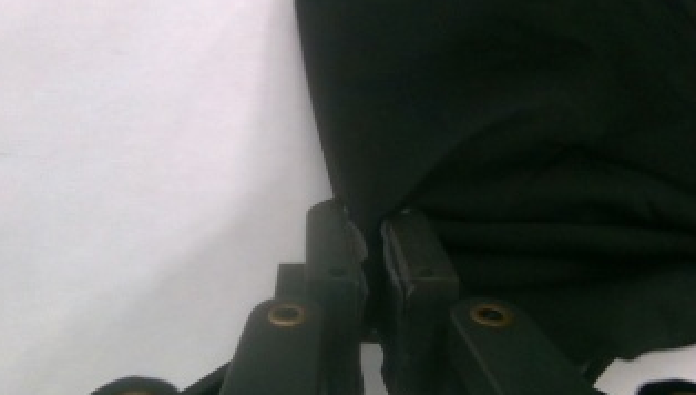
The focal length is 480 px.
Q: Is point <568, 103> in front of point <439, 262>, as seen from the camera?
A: nope
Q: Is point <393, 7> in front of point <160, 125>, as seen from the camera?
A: nope
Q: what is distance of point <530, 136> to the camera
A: 13.7 centimetres
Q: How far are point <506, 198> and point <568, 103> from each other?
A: 4.7 centimetres
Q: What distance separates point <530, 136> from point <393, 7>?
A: 5.7 centimetres
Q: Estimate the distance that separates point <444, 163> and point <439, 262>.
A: 4.5 centimetres
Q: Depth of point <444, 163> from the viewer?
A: 12.2 centimetres
